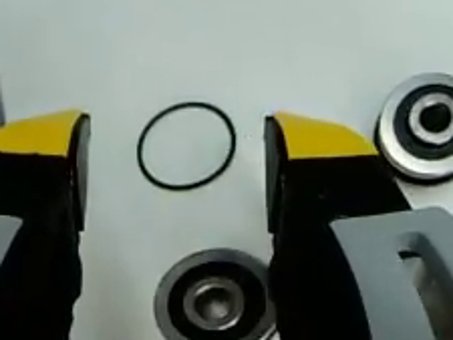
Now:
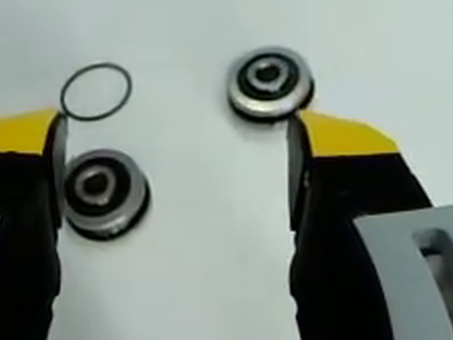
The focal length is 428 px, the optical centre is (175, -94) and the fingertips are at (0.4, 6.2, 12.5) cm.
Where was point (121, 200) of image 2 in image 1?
[251, 325]
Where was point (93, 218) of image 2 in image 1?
out of view
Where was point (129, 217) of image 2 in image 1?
out of view
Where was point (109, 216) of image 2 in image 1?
out of view
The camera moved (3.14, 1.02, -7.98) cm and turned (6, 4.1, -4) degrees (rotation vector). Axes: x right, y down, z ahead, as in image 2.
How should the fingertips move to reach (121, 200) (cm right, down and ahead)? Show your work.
Same point in image 1: (251, 325)
Lens distortion: too large to triangulate
Depth by eye ≈ 14.7 cm
Right of the camera ≈ -2.2 cm
Down from the camera ≈ 12.3 cm
Offset = (right, down, depth) − fingertips = (-2.2, 12.3, 14.7) − (0.4, 6.2, 12.5) = (-2.6, 6.1, 2.2) cm
Between the fingers? no
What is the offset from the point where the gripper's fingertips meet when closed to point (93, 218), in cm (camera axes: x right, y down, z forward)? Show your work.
Same point in image 1: out of view, so can't triangulate
Depth by eye ≈ 14.1 cm
Right of the camera ≈ -3.4 cm
Down from the camera ≈ 13.0 cm
Offset = (right, down, depth) − fingertips = (-3.4, 13.0, 14.1) − (0.4, 6.2, 12.5) = (-3.8, 6.8, 1.6) cm
Between the fingers? no
